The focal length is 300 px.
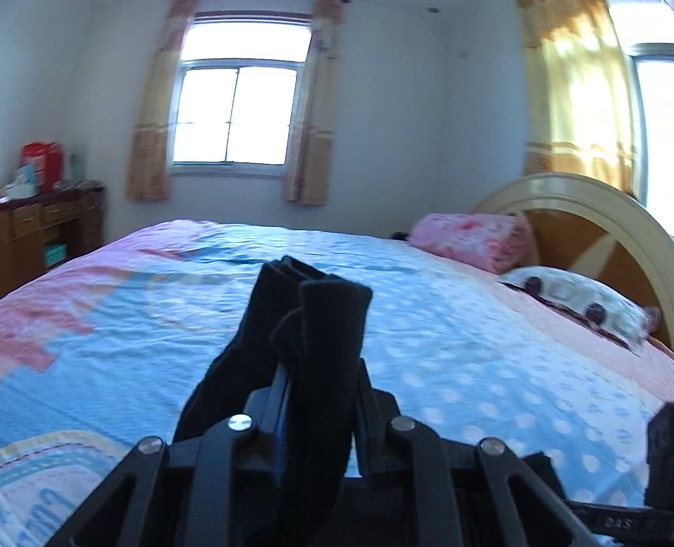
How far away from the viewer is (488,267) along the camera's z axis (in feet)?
3.806

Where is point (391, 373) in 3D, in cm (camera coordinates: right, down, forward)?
(7.8, 14.1, 40.2)

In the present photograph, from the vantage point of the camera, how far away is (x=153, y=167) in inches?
74.52

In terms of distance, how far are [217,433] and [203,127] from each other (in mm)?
2601

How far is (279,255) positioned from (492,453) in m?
0.924

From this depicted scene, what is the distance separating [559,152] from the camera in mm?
1113

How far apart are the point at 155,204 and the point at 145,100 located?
900mm

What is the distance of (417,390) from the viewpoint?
14.50 inches

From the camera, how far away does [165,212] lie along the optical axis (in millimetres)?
2096

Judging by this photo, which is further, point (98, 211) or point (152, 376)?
point (98, 211)

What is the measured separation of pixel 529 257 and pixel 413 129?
153.7 cm

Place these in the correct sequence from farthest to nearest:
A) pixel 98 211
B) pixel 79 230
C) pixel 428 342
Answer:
pixel 98 211
pixel 79 230
pixel 428 342

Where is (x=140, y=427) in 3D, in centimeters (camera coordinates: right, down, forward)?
(-19.6, 15.3, 22.2)

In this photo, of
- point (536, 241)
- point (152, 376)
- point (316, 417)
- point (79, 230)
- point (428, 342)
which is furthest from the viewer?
point (79, 230)

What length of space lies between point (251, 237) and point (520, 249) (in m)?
1.265

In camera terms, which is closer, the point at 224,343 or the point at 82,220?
the point at 224,343

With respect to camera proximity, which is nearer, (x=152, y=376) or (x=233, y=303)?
(x=152, y=376)

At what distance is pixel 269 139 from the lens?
2.210 m

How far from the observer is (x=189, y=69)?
1.869 meters

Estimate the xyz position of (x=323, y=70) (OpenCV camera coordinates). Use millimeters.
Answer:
(-85, -1601, 1943)

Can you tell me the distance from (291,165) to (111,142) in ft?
5.266

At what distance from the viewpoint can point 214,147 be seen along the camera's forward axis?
214.4cm

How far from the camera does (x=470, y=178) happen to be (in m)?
1.931
